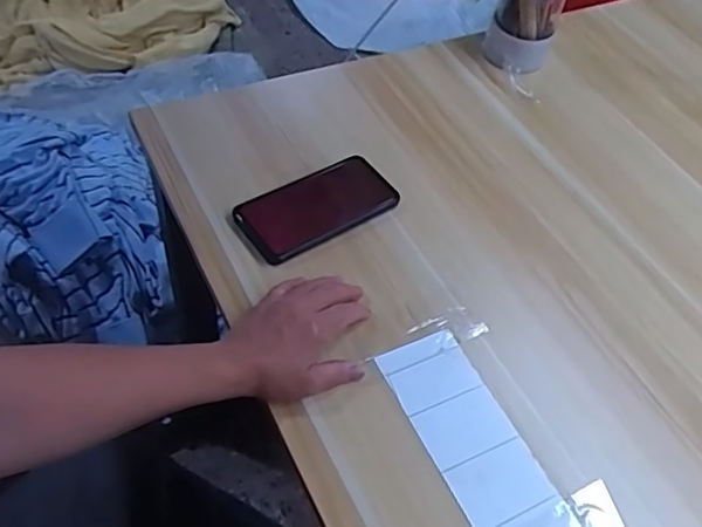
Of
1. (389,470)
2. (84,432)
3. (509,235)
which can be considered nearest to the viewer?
(84,432)

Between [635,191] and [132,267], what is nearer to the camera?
[635,191]

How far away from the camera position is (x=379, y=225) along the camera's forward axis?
640mm

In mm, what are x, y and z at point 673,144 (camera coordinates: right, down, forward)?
(374, -138, 758)

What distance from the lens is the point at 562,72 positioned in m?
0.797

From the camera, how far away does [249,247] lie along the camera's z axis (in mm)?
613

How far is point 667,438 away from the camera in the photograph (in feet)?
1.691

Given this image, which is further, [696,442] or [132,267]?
[132,267]

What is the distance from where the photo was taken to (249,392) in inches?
19.52

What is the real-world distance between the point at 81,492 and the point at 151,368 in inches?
8.18

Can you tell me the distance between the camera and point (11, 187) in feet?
3.471

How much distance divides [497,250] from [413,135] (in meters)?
0.168

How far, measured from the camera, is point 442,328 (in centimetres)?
57.7

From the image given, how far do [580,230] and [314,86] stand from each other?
334 mm

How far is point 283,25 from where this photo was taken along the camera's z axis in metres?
2.070

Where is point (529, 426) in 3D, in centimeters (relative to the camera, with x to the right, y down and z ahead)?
(14.5, 13.2, 52.9)

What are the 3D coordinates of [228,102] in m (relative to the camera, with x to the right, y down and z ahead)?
(-0.134, -0.177, 0.714)

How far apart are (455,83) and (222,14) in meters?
1.310

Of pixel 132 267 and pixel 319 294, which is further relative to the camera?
pixel 132 267

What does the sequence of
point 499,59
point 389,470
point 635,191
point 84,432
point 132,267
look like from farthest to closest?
point 132,267, point 499,59, point 635,191, point 389,470, point 84,432

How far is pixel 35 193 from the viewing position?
3.494 ft

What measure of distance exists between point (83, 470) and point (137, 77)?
1.303 metres

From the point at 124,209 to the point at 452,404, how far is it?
2.663 ft
